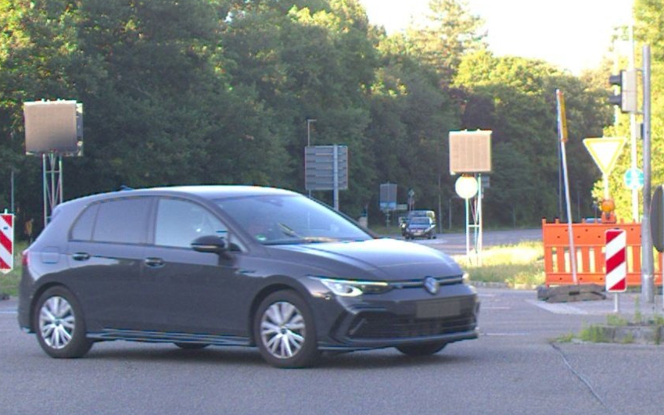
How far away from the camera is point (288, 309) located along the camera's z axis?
21.0 metres

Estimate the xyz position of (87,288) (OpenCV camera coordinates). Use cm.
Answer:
(-205, 68, 2247)

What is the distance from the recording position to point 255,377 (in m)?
20.0

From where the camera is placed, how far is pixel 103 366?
2174 centimetres

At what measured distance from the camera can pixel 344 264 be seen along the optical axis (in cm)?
2130

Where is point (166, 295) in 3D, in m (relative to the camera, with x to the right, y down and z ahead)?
(-1.34, 0.71, 21.83)

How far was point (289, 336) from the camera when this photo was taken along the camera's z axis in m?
21.0

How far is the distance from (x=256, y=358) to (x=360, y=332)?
0.86 metres

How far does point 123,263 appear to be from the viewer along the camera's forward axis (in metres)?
22.4

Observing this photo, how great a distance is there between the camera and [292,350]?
21.0m

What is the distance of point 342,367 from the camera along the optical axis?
68.9 ft

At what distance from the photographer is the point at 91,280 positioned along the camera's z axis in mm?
22307

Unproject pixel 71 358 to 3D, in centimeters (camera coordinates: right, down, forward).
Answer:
(-222, 128, 2282)
